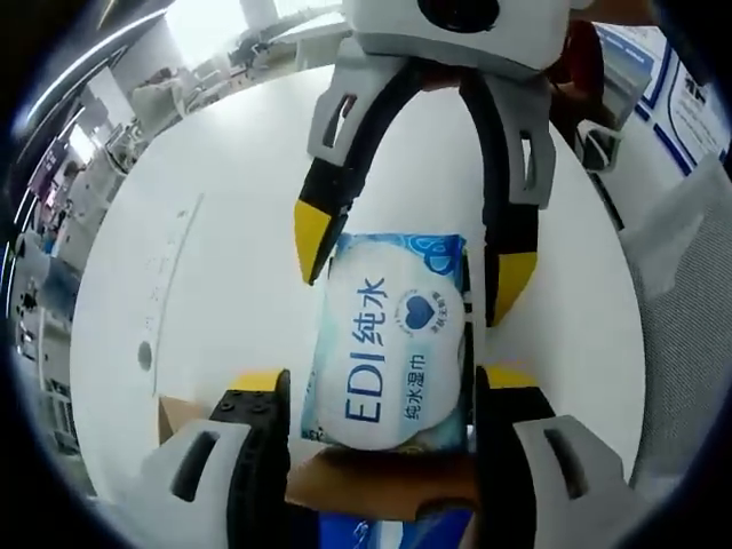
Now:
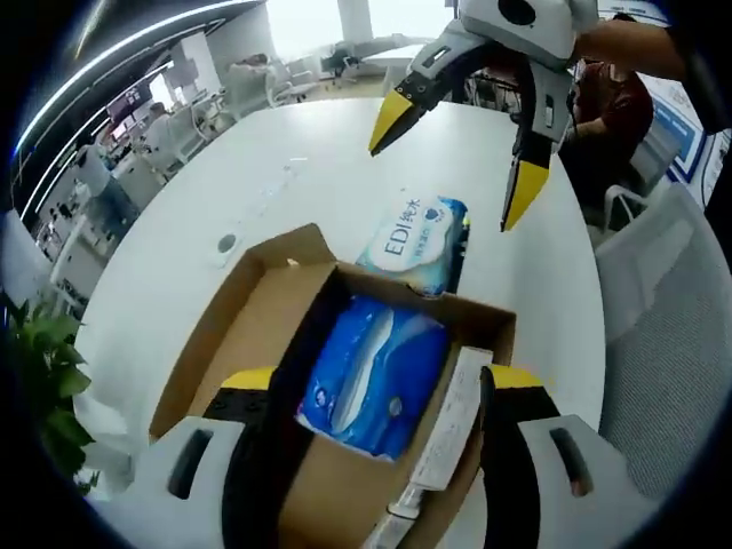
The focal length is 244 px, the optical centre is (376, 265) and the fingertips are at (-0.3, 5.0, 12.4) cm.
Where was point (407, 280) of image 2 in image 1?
[404, 451]
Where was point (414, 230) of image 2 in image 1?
[392, 362]
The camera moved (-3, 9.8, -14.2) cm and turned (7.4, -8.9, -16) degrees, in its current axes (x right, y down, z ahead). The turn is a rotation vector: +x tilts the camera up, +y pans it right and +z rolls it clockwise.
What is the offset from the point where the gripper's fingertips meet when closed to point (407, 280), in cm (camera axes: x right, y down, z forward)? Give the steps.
Same point in image 1: (404, 451)
Lens distortion: too large to triangulate
Estimated depth: about 22.9 cm
Right of the camera = (x - centre x) * depth / focal length = (407 - 376) * 22.9 / 244 = 2.9 cm
Down from the camera = (y - centre y) * depth / focal length = (280 - 265) * 22.9 / 244 = 1.4 cm
Offset = (right, down, depth) - fingertips = (2.9, 1.4, 22.9) - (-0.3, 5.0, 12.4) = (3.2, -3.6, 10.5) cm
Would the fingertips close on that exact spot? no
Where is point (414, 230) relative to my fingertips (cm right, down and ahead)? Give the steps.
Same point in image 1: (392, 362)
Lens distortion: small
Corrected for the turn = (392, 362) rotated by (-7.4, 8.9, 16) degrees = (398, 408)
Disparity in y = 408 - 230 = 178 px
Pixels from centre = 408 - 265 = 143 px
Depth = (focal length * move down - pixels from centre * move ahead) / disparity = (244 * 9.8 - 143 * (-14.2)) / 178 = (2391.2 - (-2030.6)) / 178 = 4421.8 / 178 = 24.8 cm
Right of the camera = (x - centre x) * depth / focal length = (414 - 376) * 24.8 / 244 = 3.9 cm
Down from the camera = (y - centre y) * depth / focal length = (230 - 265) * 24.8 / 244 = -3.6 cm
Offset = (right, down, depth) - fingertips = (3.9, -3.6, 24.8) - (-0.3, 5.0, 12.4) = (4.2, -8.6, 12.4) cm
Would the fingertips close on that exact spot? no
